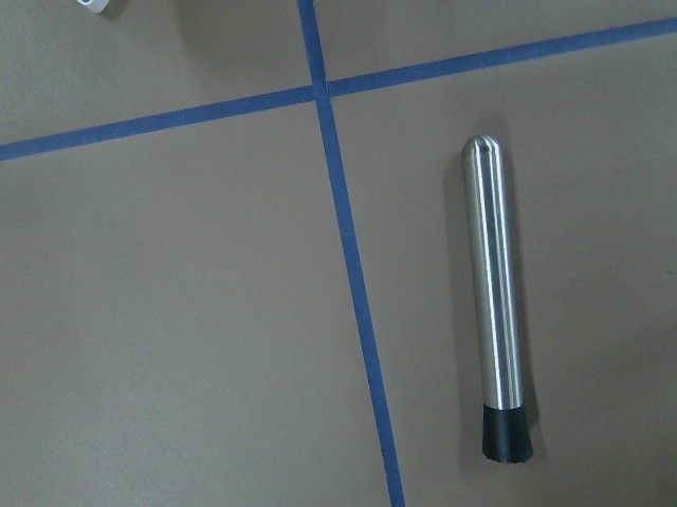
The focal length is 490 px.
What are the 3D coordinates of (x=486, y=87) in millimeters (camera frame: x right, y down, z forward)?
(94, -108, 315)

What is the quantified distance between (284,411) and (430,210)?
0.169 meters

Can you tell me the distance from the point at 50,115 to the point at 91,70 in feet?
0.130

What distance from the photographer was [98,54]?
311mm

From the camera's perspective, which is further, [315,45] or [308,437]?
[308,437]

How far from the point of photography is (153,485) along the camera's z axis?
344 millimetres

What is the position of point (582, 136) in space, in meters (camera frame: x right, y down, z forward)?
(0.158, -0.078, 0.319)

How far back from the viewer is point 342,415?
33.9 centimetres

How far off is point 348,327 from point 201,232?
4.58 inches

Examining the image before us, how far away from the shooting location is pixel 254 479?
344 mm

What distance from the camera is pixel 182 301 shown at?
1.081 ft

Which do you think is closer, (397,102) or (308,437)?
(397,102)

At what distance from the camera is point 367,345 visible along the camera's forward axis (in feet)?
1.094

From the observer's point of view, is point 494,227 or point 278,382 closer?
point 494,227

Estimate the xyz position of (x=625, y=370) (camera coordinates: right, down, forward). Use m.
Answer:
(0.197, 0.078, 0.337)

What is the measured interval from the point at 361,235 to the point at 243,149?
94 mm

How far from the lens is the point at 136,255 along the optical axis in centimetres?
32.6

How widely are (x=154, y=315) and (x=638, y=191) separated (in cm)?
33.1

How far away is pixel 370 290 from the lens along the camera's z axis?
32.9cm

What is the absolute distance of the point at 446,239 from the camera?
1.069ft

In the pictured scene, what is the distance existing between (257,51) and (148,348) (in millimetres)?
208
